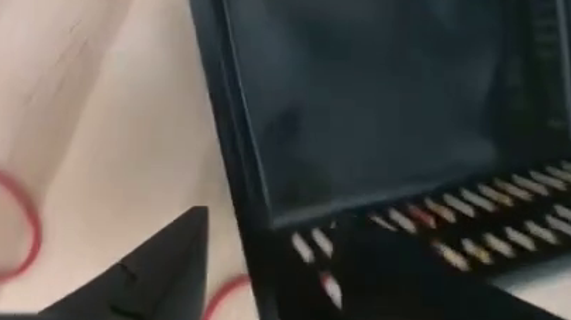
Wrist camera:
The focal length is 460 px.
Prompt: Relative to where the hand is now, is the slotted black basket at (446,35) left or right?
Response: Right!

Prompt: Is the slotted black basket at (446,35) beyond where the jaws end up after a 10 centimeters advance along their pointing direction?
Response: no

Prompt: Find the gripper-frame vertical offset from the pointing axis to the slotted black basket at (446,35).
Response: Up 3.6 centimeters

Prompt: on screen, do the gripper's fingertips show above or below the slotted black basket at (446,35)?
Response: Below

